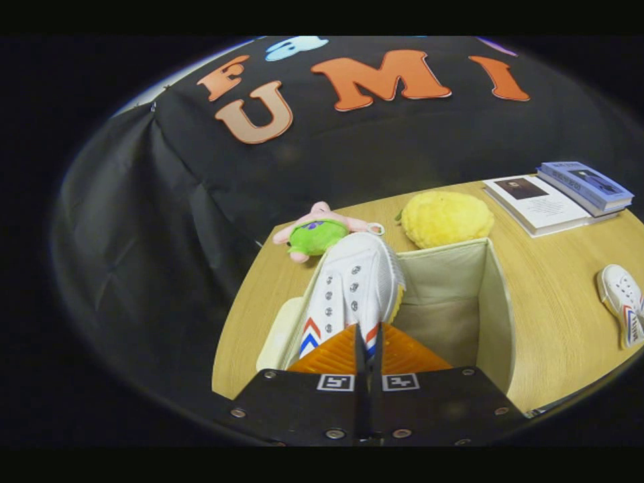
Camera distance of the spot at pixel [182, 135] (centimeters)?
I'd estimate 59.7 centimeters.
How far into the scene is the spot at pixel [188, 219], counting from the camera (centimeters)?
Roughly 75.2 centimeters.
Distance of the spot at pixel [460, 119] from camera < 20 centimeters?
nope
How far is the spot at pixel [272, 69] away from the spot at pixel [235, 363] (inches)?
Close to 28.5 inches.
